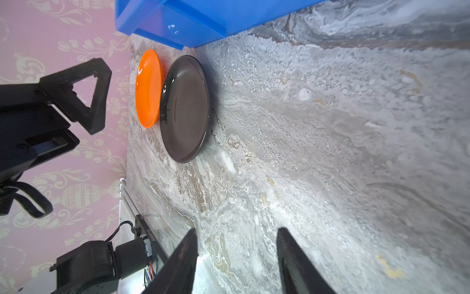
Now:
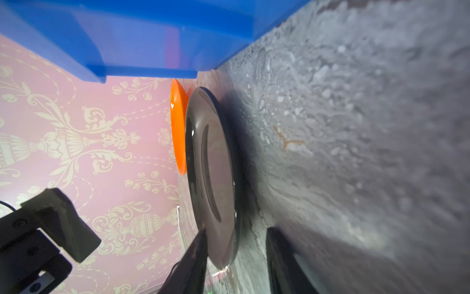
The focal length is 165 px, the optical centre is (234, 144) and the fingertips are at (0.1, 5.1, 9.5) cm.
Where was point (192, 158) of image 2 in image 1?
[166, 103]
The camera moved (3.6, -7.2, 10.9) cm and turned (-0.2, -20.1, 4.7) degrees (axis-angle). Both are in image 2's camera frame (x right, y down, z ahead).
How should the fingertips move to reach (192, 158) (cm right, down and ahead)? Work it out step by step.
In image 1: (166, 103)
Lens distortion: small, but non-square pixels can throw off triangulation
Depth: about 20.8 cm
Right of the camera: about -5.4 cm
Down from the camera: about 1.6 cm
Offset = (right, down, depth) - fingertips = (-5.4, 1.6, 20.8) - (0.1, 5.1, 9.5) = (-5.5, -3.5, 11.3) cm
Between the fingers? no
